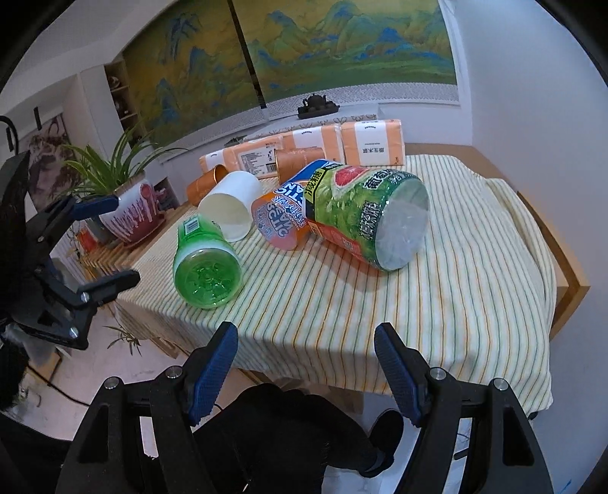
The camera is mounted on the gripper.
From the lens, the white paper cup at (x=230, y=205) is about 0.274 meters away.
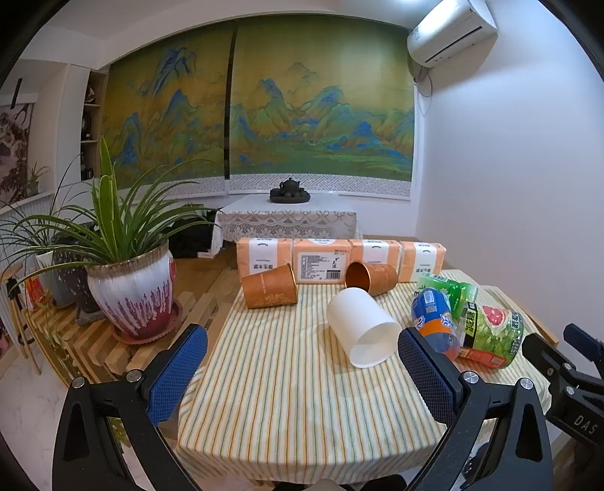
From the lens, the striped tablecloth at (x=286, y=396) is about 0.227 meters away.
